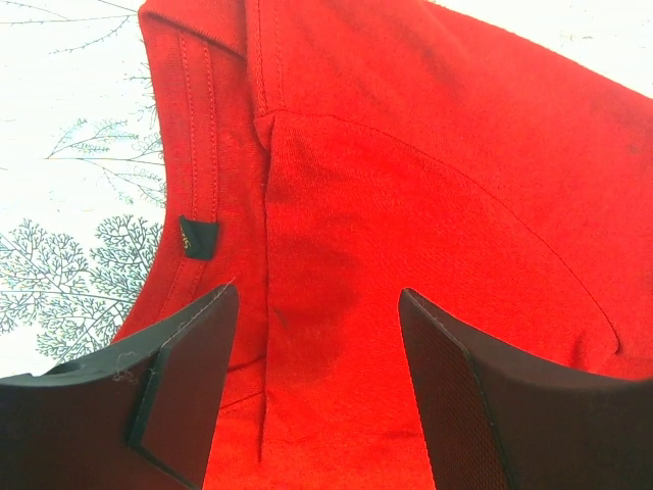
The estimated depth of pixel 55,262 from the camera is 17.2 cm.
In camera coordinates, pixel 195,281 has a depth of 17.5 cm.
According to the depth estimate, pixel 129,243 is 17.2 cm from the camera.
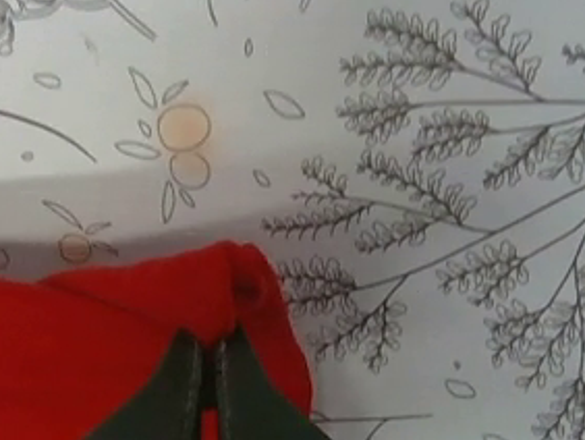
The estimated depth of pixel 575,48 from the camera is 17.1 cm.
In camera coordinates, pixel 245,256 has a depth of 18.5 cm.
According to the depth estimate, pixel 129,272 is 19.3 cm from the camera.
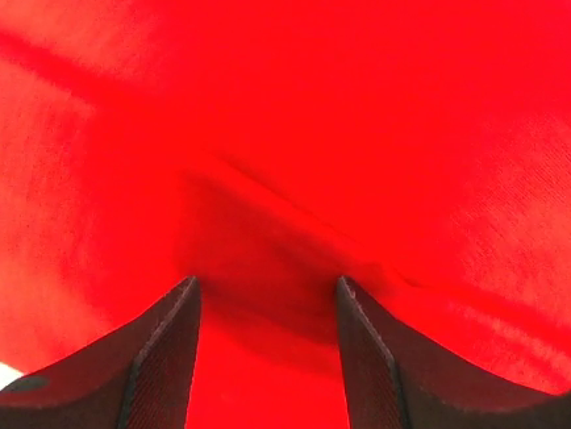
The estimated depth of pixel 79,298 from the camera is 16.0 cm.
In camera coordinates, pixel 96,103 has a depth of 13.4 cm.
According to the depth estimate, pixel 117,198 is 14.4 cm from the camera.
